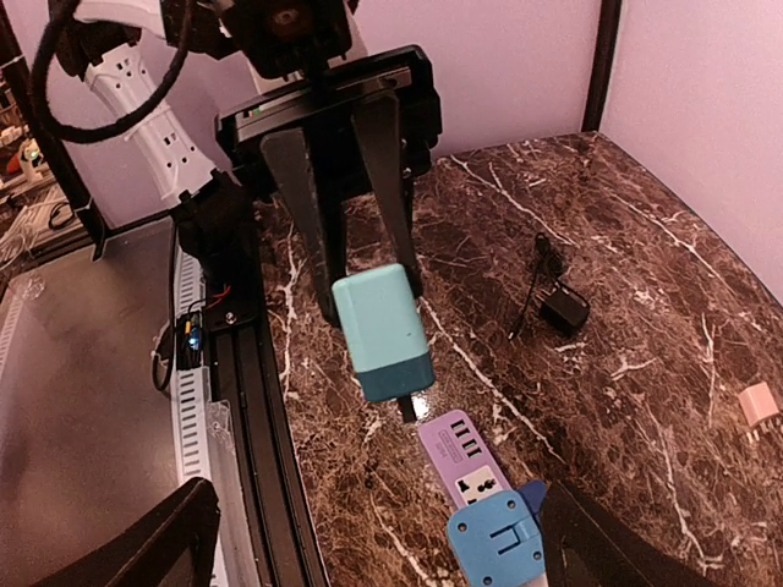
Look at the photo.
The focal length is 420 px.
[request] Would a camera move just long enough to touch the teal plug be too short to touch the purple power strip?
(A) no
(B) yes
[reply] (B) yes
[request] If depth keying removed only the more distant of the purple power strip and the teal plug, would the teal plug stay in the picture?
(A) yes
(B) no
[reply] (A) yes
